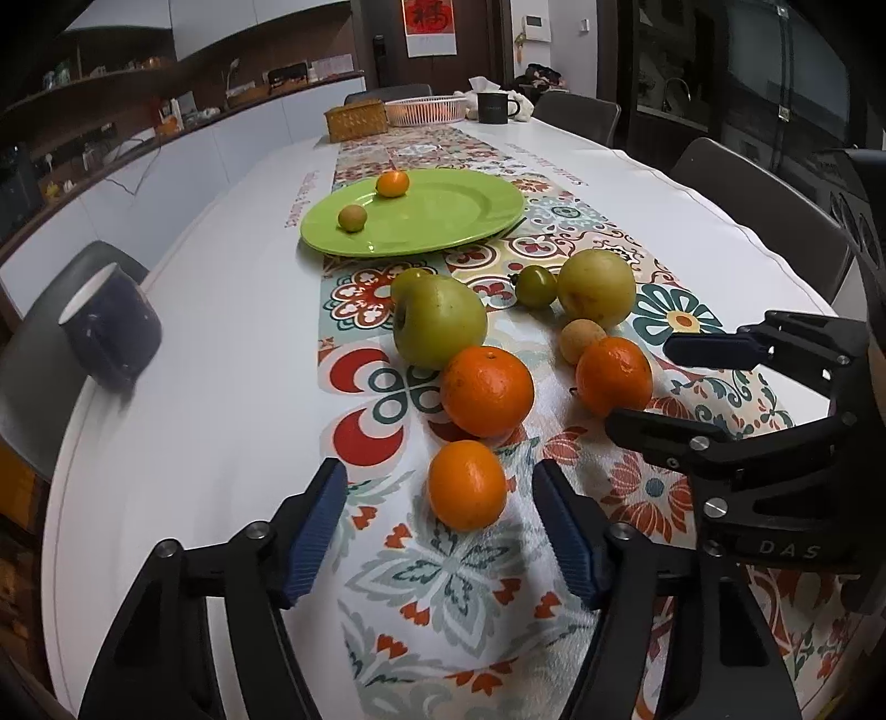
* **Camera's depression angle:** 48 deg
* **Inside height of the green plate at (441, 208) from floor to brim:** 1.6 centimeters
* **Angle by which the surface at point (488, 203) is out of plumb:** 68 deg
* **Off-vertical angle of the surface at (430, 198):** 87 deg
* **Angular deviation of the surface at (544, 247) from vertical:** 90 deg
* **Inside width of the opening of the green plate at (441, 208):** 19.3 centimeters
